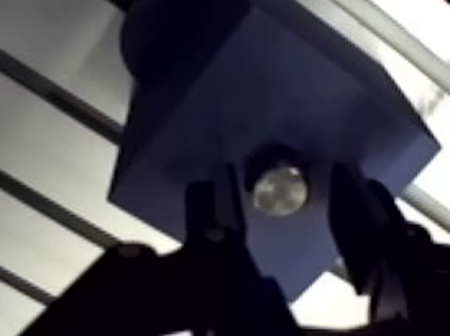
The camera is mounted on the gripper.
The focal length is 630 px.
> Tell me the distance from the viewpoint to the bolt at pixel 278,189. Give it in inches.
That's 7 in.
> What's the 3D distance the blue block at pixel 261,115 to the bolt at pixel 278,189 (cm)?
About 2 cm, straight-line.
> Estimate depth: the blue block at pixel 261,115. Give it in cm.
I'd say 18 cm.
